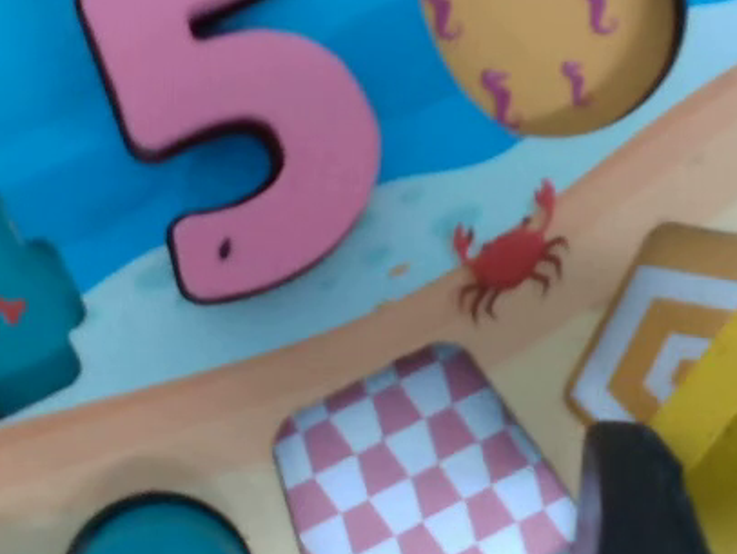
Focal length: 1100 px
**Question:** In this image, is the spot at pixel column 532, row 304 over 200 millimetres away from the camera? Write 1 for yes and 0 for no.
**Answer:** 0

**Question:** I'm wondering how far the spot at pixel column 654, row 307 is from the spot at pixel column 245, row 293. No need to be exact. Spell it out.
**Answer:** forty-eight millimetres

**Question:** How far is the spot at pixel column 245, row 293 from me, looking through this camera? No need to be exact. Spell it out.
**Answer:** one hundred seventeen millimetres

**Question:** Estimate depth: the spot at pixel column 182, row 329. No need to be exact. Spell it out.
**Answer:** one hundred twenty millimetres

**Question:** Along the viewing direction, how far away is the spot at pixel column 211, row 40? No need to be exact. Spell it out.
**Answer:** one hundred thirteen millimetres

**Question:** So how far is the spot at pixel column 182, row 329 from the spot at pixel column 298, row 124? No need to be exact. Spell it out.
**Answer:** twenty-six millimetres

